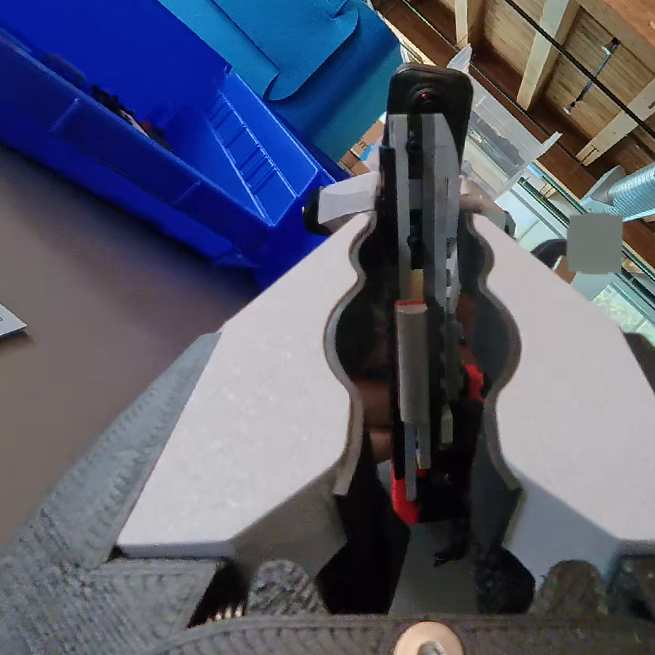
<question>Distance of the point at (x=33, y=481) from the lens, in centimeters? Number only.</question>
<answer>18.3</answer>
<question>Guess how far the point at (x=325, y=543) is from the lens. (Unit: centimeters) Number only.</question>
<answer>7.6</answer>
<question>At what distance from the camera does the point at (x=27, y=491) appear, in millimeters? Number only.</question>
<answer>179</answer>
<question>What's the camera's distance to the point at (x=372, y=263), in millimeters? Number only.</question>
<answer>123</answer>
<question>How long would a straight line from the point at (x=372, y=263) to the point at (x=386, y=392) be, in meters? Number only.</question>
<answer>0.136</answer>
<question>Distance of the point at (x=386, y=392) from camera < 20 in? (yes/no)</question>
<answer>yes</answer>
